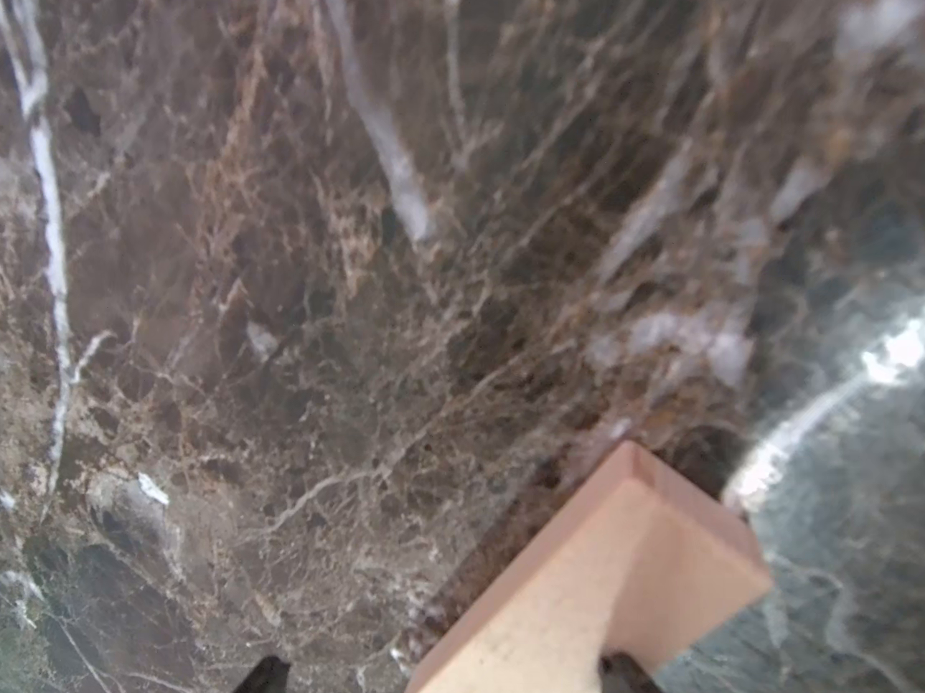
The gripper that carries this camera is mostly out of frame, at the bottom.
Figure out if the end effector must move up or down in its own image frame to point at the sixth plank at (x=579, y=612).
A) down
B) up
B) up
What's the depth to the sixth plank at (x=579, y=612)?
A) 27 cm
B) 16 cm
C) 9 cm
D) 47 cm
C) 9 cm
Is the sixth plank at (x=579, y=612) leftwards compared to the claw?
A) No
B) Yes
A) No
